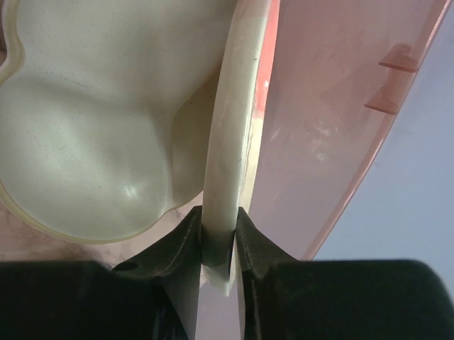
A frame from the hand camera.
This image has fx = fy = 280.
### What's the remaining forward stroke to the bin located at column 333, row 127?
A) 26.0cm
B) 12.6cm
B

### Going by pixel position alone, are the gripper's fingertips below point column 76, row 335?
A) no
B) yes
A

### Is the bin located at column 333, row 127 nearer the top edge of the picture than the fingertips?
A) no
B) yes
B

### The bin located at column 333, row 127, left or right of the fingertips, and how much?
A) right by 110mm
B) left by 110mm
A

